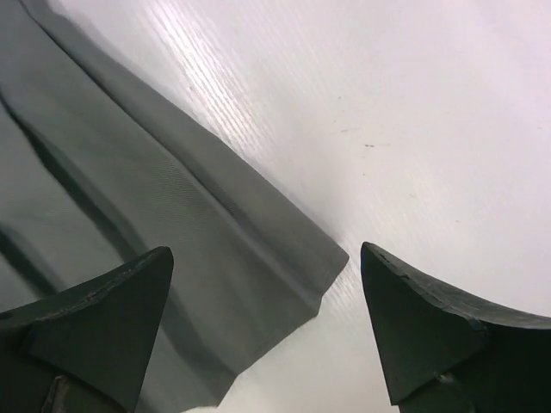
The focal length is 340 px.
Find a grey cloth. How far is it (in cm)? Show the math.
Pixel: (131, 178)
Endpoints: (48, 280), (192, 120)
Apparent size = sqrt((192 - 48)^2 + (280 - 120)^2) = 215 px
Actual size ≈ 14.1 cm
Depth = focal length * actual size / apparent size = 340 * 14.1 / 215 = 22.3 cm
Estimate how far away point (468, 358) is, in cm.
6.6
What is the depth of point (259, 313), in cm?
22.7
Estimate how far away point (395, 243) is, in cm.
22.8
